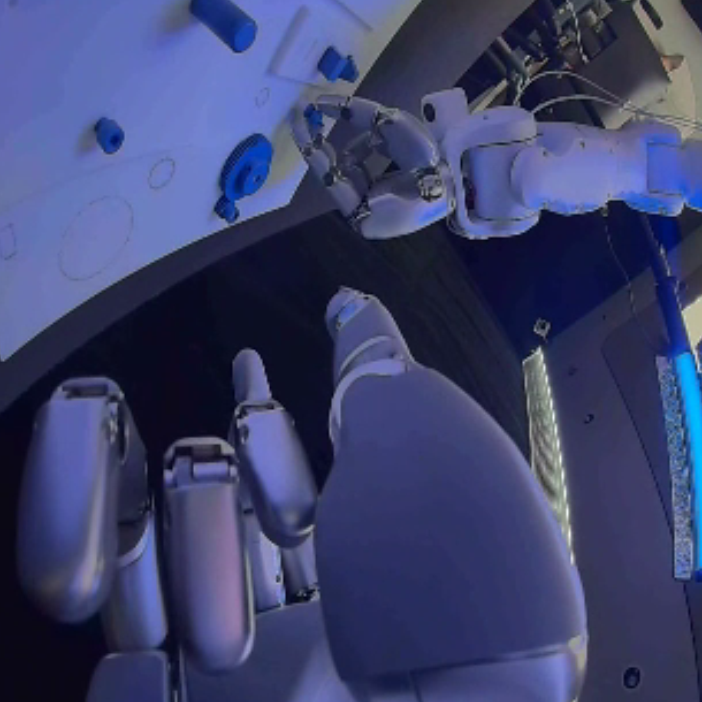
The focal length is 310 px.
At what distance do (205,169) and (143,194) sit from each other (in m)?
0.06

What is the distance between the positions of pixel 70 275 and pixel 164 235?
0.10 metres

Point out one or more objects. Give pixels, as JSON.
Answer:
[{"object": "white task board", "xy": [70, 77]}]

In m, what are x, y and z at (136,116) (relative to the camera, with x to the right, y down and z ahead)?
(-0.127, -0.122, 0.147)

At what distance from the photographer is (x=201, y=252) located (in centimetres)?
35.8

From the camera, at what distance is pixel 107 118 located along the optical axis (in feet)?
0.40

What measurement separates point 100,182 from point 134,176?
0.03 meters

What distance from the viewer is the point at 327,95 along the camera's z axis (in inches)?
10.73

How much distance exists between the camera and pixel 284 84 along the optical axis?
24.2cm

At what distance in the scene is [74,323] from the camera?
22.0 cm

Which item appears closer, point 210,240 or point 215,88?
point 215,88

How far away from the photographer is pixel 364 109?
258mm

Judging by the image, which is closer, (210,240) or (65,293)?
(65,293)

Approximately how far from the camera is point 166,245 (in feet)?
0.88

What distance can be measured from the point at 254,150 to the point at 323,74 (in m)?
0.08

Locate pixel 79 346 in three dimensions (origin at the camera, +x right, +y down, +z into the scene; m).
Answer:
(-0.270, -0.016, 0.240)

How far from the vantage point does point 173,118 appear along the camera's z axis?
174mm
